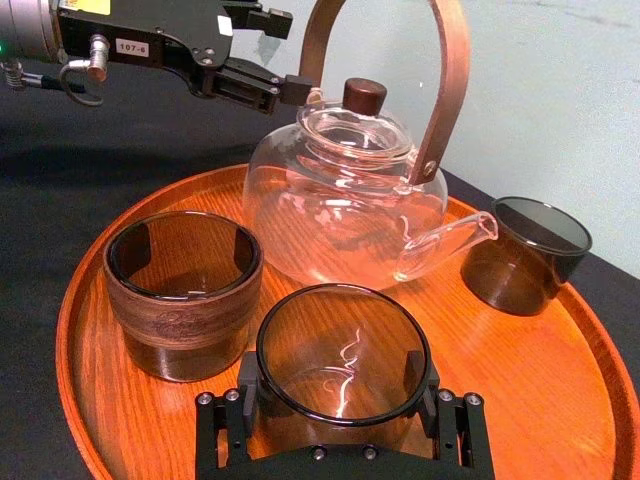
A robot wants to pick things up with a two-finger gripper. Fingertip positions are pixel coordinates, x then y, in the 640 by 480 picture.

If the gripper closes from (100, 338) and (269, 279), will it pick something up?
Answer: Yes

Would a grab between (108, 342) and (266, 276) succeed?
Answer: Yes

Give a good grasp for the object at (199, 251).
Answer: [[88, 301], [275, 290]]

